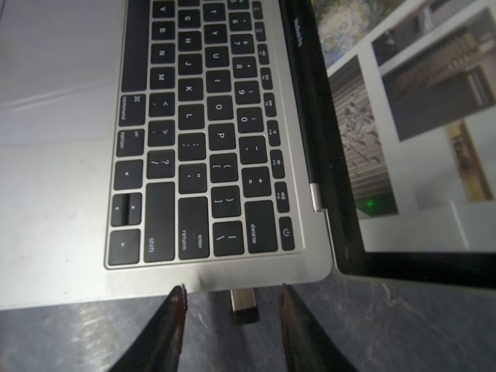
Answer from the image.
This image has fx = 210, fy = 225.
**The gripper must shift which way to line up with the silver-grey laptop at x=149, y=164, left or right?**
Left

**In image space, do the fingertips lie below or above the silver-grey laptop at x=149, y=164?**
Below

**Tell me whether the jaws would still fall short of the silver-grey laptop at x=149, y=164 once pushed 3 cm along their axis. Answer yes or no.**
Yes

